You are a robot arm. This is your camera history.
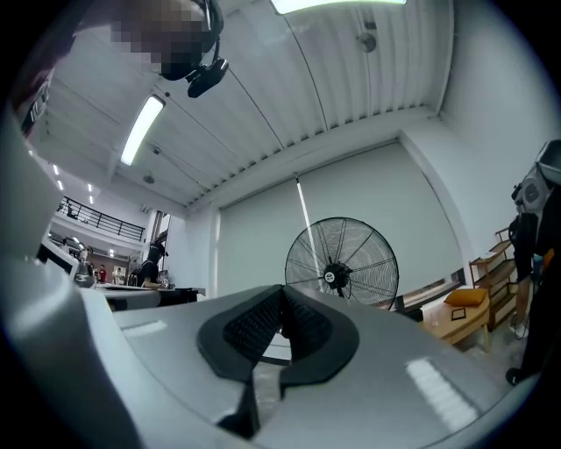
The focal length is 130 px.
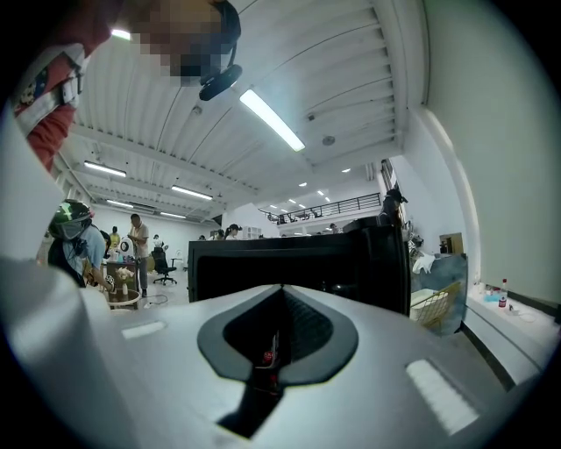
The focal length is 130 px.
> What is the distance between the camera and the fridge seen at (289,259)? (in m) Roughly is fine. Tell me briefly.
Around 0.2 m.
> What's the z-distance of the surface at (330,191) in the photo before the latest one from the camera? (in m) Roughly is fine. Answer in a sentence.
I'd estimate 1.7 m.
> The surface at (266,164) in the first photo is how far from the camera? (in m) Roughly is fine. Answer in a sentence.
I'd estimate 2.0 m.
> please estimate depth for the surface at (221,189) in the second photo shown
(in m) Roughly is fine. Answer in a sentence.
I'd estimate 3.8 m.
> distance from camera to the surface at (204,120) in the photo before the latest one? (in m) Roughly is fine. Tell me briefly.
1.3 m, roughly.
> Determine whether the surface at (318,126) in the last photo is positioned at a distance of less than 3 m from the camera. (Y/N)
Y
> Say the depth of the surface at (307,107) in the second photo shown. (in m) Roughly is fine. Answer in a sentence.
The camera is 1.5 m from the surface at (307,107) in the second photo shown.
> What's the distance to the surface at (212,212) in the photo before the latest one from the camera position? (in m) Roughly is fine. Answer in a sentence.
That's 2.5 m.
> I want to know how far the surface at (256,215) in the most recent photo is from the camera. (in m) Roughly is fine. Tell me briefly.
Depth: 5.0 m.
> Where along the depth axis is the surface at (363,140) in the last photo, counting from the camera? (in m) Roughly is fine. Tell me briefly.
2.0 m or so.
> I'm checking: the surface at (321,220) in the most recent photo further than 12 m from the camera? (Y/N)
N
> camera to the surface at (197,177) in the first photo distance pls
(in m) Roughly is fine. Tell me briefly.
About 2.1 m from the camera.
